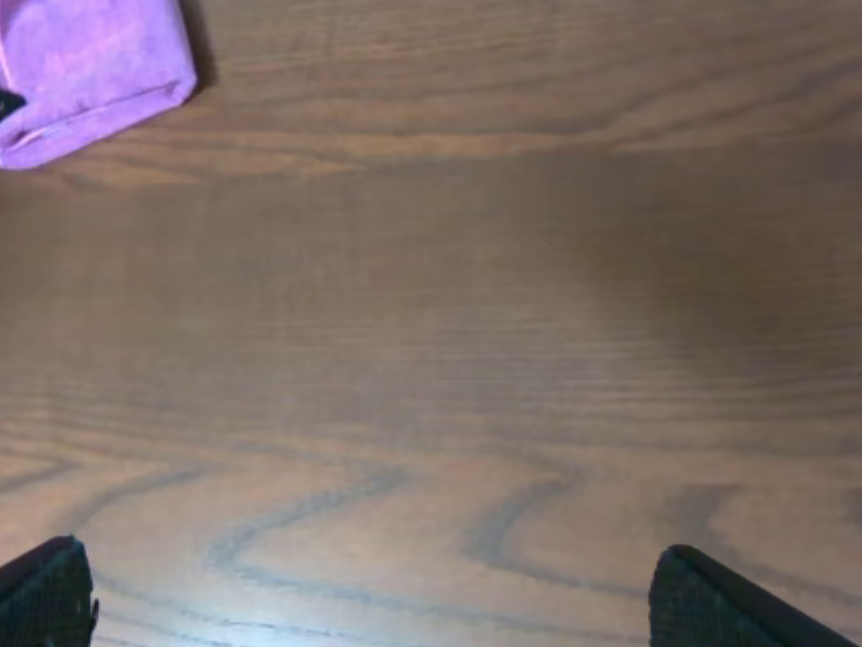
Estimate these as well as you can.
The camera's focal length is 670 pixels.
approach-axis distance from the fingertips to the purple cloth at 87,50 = 401 mm
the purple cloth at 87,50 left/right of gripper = Left
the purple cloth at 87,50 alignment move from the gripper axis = Left by 184 mm, up by 71 mm
